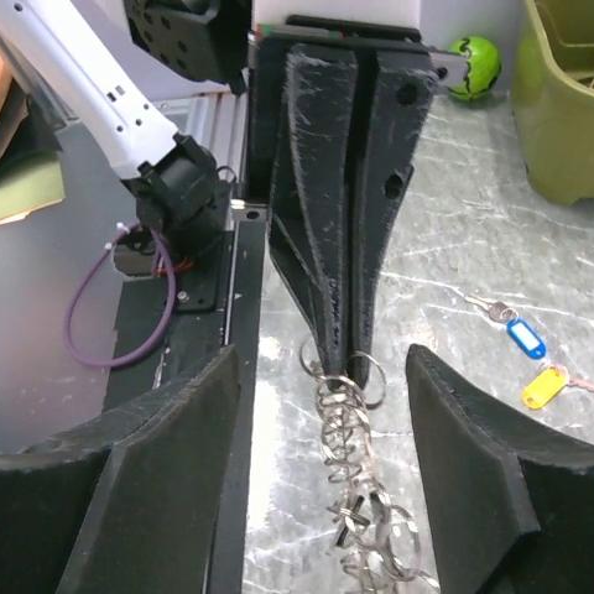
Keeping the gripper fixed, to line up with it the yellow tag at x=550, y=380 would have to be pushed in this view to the left.
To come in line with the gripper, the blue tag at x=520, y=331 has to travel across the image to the left.
